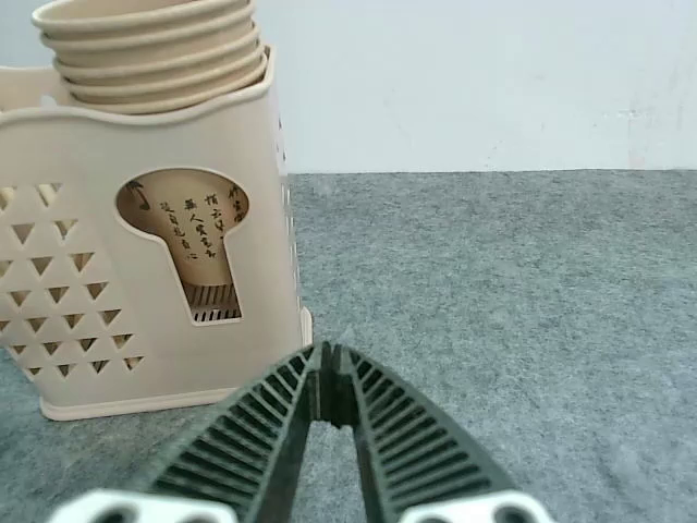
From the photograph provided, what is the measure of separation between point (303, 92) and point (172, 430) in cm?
29.6

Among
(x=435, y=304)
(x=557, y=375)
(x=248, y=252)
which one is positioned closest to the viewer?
(x=248, y=252)

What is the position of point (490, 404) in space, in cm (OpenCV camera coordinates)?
(6.6, 7.2, 24.9)

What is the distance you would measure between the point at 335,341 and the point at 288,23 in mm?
262

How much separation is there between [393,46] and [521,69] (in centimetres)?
10.6

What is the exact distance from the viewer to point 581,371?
26.5cm

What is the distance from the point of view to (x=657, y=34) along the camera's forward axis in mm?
384

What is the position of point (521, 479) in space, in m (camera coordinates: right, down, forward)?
(0.070, 0.096, 0.217)

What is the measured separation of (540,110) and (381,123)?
13.7cm

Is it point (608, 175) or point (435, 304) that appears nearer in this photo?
point (435, 304)

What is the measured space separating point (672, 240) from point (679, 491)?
21.0 centimetres

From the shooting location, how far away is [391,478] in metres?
0.084

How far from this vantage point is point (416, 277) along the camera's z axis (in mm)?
335

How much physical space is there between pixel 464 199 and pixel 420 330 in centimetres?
16.5

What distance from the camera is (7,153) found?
0.539 ft

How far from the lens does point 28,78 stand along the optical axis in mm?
216

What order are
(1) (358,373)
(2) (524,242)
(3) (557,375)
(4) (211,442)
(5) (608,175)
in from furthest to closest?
(5) (608,175)
(2) (524,242)
(3) (557,375)
(1) (358,373)
(4) (211,442)

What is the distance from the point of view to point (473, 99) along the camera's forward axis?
1.383 feet

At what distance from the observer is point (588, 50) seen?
1.291ft

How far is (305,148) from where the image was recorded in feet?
1.494

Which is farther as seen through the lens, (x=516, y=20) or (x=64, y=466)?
(x=516, y=20)

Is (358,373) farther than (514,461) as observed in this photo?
No

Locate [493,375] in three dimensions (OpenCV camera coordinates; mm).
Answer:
(71, 61, 265)
